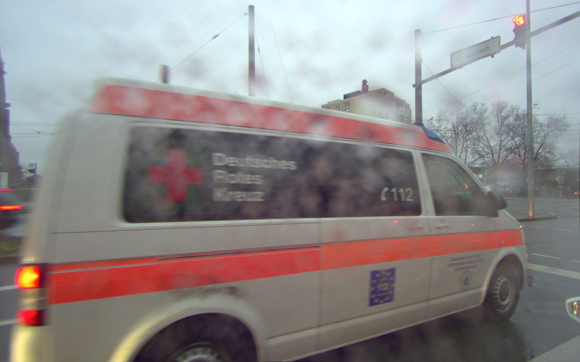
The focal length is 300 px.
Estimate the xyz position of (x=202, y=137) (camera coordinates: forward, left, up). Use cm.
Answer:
(189, 57, 28)

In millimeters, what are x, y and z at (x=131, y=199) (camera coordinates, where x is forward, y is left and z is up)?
(1658, 897, -87)

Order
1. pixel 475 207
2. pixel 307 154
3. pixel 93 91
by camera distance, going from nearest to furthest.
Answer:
pixel 93 91 < pixel 307 154 < pixel 475 207

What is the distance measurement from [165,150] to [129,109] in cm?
33

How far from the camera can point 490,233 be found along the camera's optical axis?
3.21 meters

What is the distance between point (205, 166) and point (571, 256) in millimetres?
8064

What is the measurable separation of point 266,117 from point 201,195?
75cm

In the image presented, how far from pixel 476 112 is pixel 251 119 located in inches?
426

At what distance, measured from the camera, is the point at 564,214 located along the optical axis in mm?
14773

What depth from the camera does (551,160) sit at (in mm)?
67688

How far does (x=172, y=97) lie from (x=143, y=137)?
0.94ft

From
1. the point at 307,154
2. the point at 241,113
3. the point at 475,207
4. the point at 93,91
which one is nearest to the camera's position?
the point at 93,91

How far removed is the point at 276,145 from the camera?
6.94 ft

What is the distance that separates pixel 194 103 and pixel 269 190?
0.72m

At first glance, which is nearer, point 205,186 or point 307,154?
point 205,186

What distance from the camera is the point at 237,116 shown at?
6.46 ft

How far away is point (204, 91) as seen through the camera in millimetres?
1936

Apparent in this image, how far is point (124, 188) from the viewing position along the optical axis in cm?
165

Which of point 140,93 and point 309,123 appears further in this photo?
point 309,123

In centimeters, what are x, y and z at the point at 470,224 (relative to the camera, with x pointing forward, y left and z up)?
(307, -184, -41)

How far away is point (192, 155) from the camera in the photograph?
1.66 meters

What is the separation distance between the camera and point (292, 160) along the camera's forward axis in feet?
6.33
